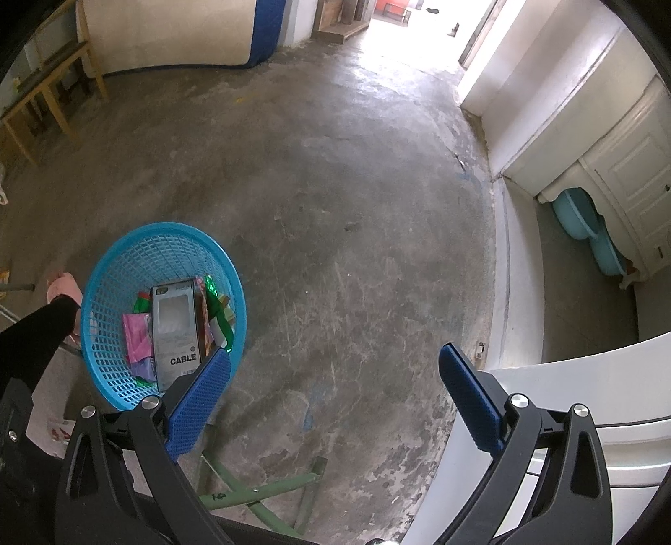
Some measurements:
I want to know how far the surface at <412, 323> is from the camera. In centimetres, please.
52.7

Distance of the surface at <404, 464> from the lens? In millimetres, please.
420

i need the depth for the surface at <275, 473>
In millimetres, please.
380

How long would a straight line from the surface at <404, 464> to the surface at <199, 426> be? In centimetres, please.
51.9

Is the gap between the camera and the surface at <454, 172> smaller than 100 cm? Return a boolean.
true

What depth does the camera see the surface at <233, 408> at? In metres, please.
0.413

